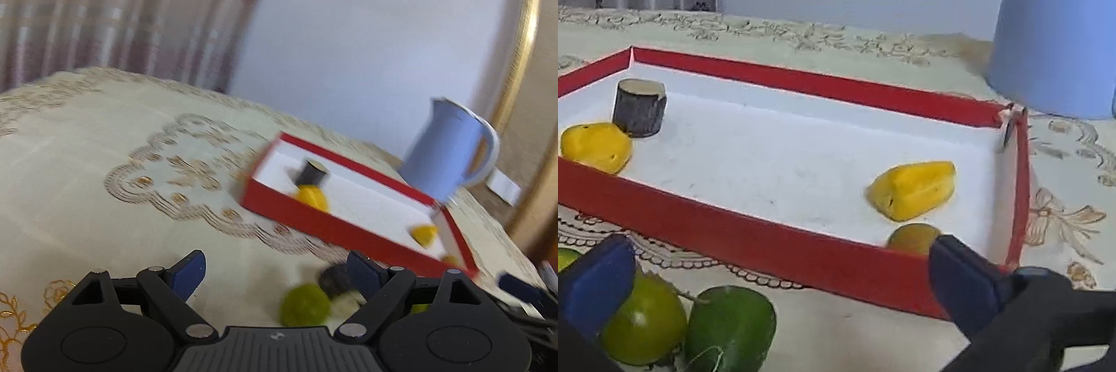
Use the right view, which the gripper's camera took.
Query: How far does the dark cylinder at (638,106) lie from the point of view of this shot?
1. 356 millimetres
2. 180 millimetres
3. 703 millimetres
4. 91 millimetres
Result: 1
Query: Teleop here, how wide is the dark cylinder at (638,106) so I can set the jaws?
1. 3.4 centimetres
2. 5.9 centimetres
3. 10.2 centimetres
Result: 1
